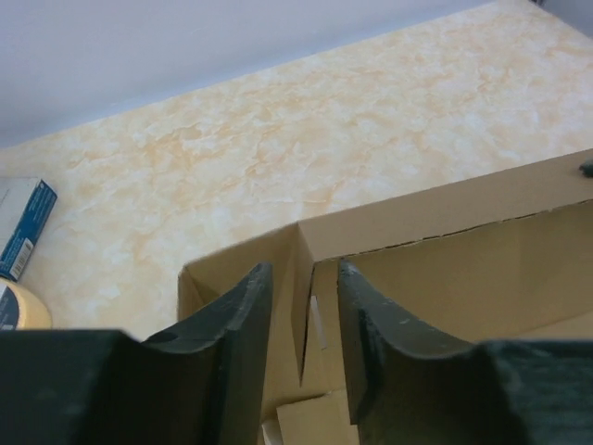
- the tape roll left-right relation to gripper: left
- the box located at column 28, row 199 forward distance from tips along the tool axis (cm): 17.1
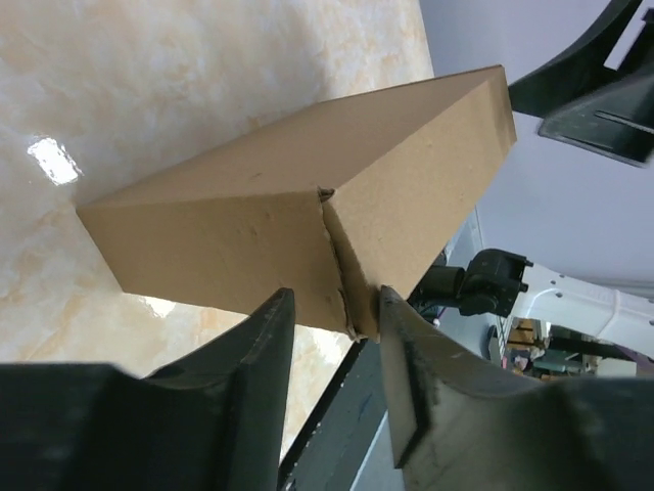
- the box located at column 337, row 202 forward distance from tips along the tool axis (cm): 1.4
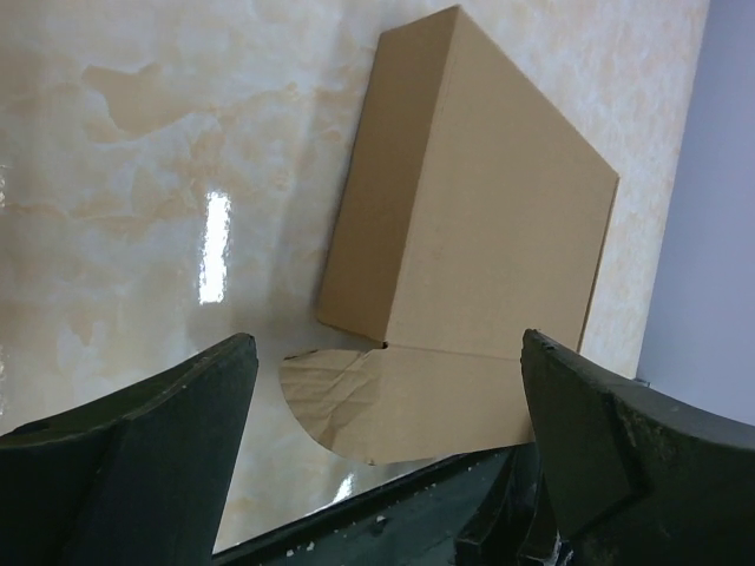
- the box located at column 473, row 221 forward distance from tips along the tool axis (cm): 12.4
